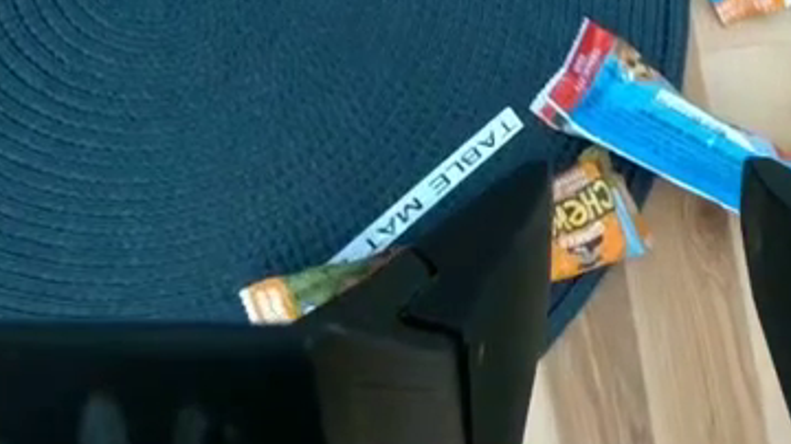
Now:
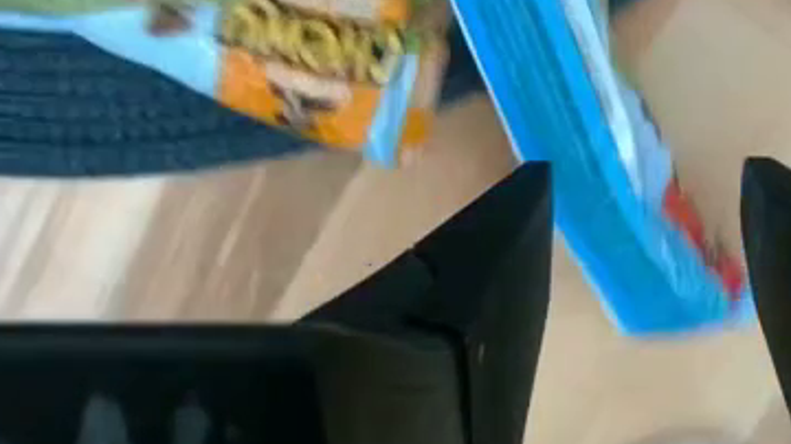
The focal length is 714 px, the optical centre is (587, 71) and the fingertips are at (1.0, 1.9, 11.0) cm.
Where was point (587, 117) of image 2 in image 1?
[715, 143]
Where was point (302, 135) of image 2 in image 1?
[597, 266]
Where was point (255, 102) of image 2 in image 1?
[567, 263]
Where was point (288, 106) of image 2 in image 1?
[581, 255]
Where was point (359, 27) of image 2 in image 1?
[584, 189]
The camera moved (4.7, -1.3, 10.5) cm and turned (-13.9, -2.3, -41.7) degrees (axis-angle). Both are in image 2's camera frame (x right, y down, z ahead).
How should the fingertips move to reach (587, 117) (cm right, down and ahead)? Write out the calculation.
In image 1: (715, 143)
Lens distortion: small
Without the rotation = (715, 143) rotated by (13.9, 2.3, 41.7) degrees = (721, 61)
Shift in x = 721 - 587 = 134 px
Pixels from centre = 721 - 587 = 134 px
Depth = (focal length * move right - pixels from centre * move ahead) / shift = (714 * 4.7 - 134 * 10.5) / 134 = (3355.8 - 1407) / 134 = 1948.8 / 134 = 14.5 cm
Right of the camera = (x - centre x) * depth / focal length = (587 - 587) * 14.5 / 714 = 0.0 cm
Down from the camera = (y - centre y) * depth / focal length = (117 - 71) * 14.5 / 714 = 0.9 cm
From the fingertips = (right, down, depth) - fingertips = (0.0, 0.9, 14.5) - (1.0, 1.9, 11.0) = (-1.0, -1.0, 3.5) cm
Between the fingers? no
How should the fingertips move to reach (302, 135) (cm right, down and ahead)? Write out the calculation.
In image 1: (597, 266)
Lens distortion: small
Without the rotation = (597, 266) rotated by (13.9, 2.3, 41.7) degrees = (554, 71)
Shift in x = 554 - 302 = 252 px
Pixels from centre = 554 - 587 = -33 px
Depth = (focal length * move right - pixels from centre * move ahead) / shift = (714 * 4.7 - (-33) * 10.5) / 252 = (3355.8 - (-346.5)) / 252 = 3702.3 / 252 = 14.7 cm
Right of the camera = (x - centre x) * depth / focal length = (302 - 587) * 14.7 / 714 = -5.9 cm
Down from the camera = (y - centre y) * depth / focal length = (135 - 71) * 14.7 / 714 = 1.3 cm
From the fingertips = (right, down, depth) - fingertips = (-5.9, 1.3, 14.7) - (1.0, 1.9, 11.0) = (-6.9, -0.6, 3.7) cm
Between the fingers? no
